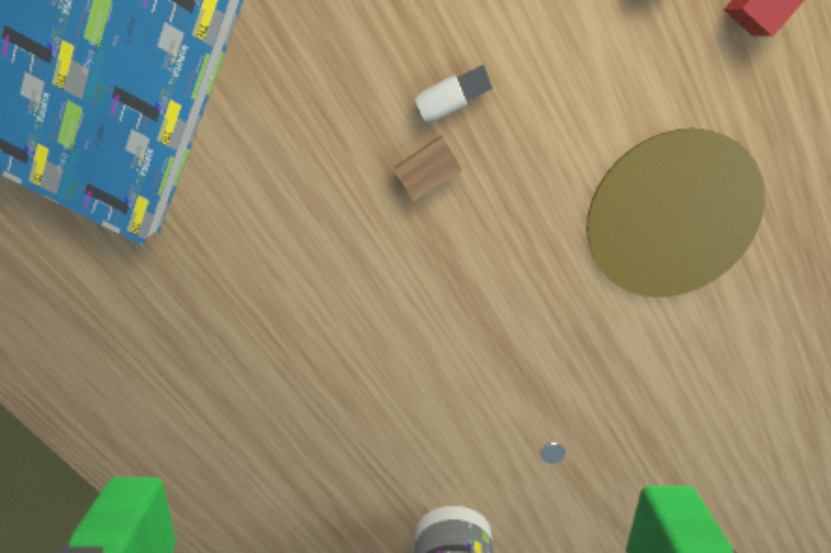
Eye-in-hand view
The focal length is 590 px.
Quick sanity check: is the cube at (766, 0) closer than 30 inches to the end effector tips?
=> Yes.
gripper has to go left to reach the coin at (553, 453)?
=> No.
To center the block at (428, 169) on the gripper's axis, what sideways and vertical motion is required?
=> 0.5 inches to the right; 0.6 inches up.
